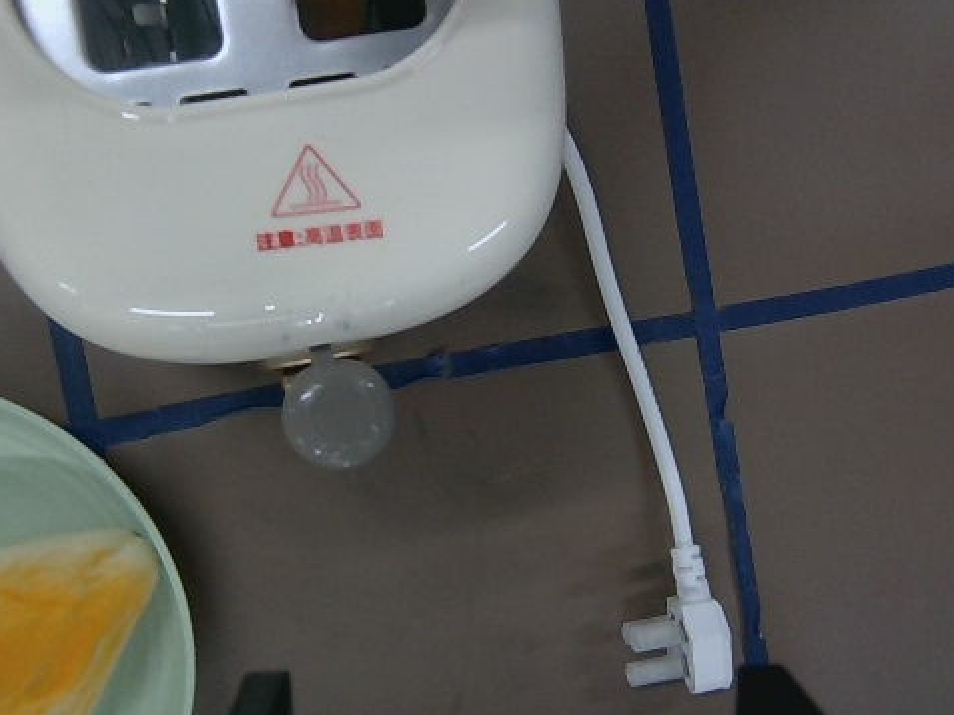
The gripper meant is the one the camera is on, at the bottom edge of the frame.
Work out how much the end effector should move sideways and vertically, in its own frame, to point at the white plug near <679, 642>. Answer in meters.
Go 0.078 meters right and 0.063 meters down.
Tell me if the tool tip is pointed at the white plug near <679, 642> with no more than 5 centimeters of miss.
No.
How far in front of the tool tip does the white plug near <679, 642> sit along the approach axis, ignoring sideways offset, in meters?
Roughly 0.189 meters ahead of the tips.
